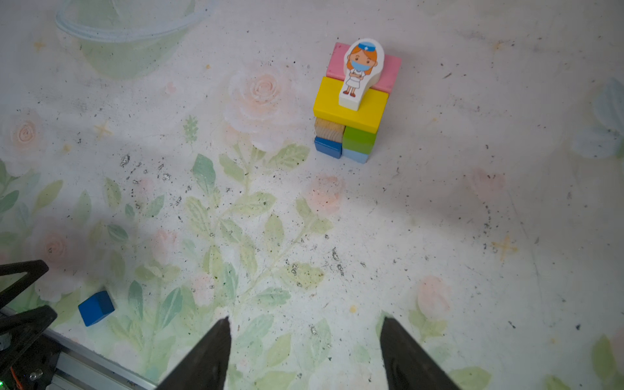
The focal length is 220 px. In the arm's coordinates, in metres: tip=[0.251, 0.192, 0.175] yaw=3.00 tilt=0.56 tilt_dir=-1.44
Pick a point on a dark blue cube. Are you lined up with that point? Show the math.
Dark blue cube: pixel (96, 307)
Where the gripper would land: (327, 261)
Gap right in the image ≈ -0.299 m
Gap up in the image ≈ -0.057 m
Image right, in the arm's axes = (cos(yaw), sin(yaw)) = (cos(3.00), sin(3.00)) = (-0.990, 0.141)
Image up, in the arm's axes = (-sin(yaw), cos(yaw)) = (-0.141, -0.990)
Move = gap right × image right + gap up × image up = -0.299 × (-0.990, 0.141) + (-0.057) × (-0.141, -0.990) = (0.304, 0.014) m
Target = tip + move = (0.251, 0.192) + (0.304, 0.014) = (0.555, 0.206) m
Distance to move = √(0.304² + 0.014²) = 0.304 m
Lined up (within 0.02 m)? 0.304 ≥ 0.02, so no
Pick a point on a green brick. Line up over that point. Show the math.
Green brick: pixel (358, 141)
Where the gripper would land: (327, 261)
Gap right in the image ≈ 0.034 m
Gap up in the image ≈ 0.114 m
Image right, in the arm's axes = (cos(yaw), sin(yaw)) = (cos(3.00), sin(3.00)) = (-0.990, 0.141)
Image up, in the arm's axes = (-sin(yaw), cos(yaw)) = (-0.141, -0.990)
Move = gap right × image right + gap up × image up = 0.034 × (-0.990, 0.141) + 0.114 × (-0.141, -0.990) = (-0.050, -0.108) m
Target = tip + move = (0.251, 0.192) + (-0.050, -0.108) = (0.201, 0.084) m
Distance to move = √((-0.050)² + (-0.108)²) = 0.119 m
Lined up to begin with (within 0.02 m)? 0.119 ≥ 0.02, so no
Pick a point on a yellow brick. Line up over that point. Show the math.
Yellow brick: pixel (365, 119)
Where the gripper would land: (327, 261)
Gap right in the image ≈ 0.039 m
Gap up in the image ≈ 0.126 m
Image right, in the arm's axes = (cos(yaw), sin(yaw)) = (cos(3.00), sin(3.00)) = (-0.990, 0.141)
Image up, in the arm's axes = (-sin(yaw), cos(yaw)) = (-0.141, -0.990)
Move = gap right × image right + gap up × image up = 0.039 × (-0.990, 0.141) + 0.126 × (-0.141, -0.990) = (-0.056, -0.119) m
Target = tip + move = (0.251, 0.192) + (-0.056, -0.119) = (0.195, 0.073) m
Distance to move = √((-0.056)² + (-0.119)²) = 0.132 m
Lined up to begin with (within 0.02 m)? 0.132 ≥ 0.02, so no
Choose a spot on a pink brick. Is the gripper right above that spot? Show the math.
Pink brick: pixel (386, 82)
Where the gripper would land: (327, 261)
Gap right in the image ≈ 0.058 m
Gap up in the image ≈ 0.156 m
Image right, in the arm's axes = (cos(yaw), sin(yaw)) = (cos(3.00), sin(3.00)) = (-0.990, 0.141)
Image up, in the arm's axes = (-sin(yaw), cos(yaw)) = (-0.141, -0.990)
Move = gap right × image right + gap up × image up = 0.058 × (-0.990, 0.141) + 0.156 × (-0.141, -0.990) = (-0.079, -0.146) m
Target = tip + move = (0.251, 0.192) + (-0.079, -0.146) = (0.172, 0.046) m
Distance to move = √((-0.079)² + (-0.146)²) = 0.166 m
Lined up (within 0.02 m)? 0.166 ≥ 0.02, so no
